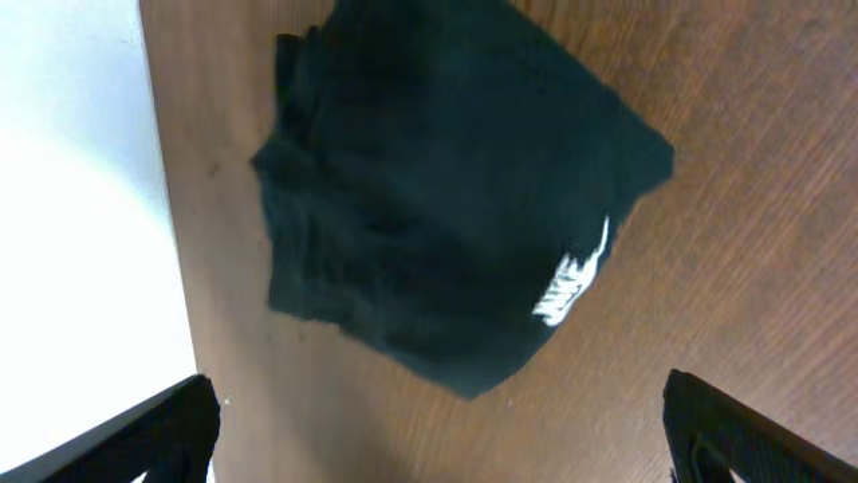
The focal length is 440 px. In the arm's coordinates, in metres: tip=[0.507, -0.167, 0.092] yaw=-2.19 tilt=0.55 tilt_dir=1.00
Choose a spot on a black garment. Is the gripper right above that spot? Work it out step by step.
Black garment: pixel (457, 163)
Spot straight below the gripper: (534, 265)
Error right in the image ≈ -0.028 m
Error up in the image ≈ 0.033 m
Image right, in the arm's axes = (cos(yaw), sin(yaw)) = (cos(-2.19), sin(-2.19)) = (-0.580, -0.814)
Image up, in the arm's axes = (-sin(yaw), cos(yaw)) = (0.814, -0.580)
Move = error right × image right + error up × image up = -0.028 × (-0.580, -0.814) + 0.033 × (0.814, -0.580) = (0.043, 0.004) m
Target = tip + move = (0.507, -0.167) + (0.043, 0.004) = (0.550, -0.163) m
Length of the move = √(0.043² + 0.004²) = 0.043 m
Lined up (within 0.02 m)? 0.043 ≥ 0.02, so no
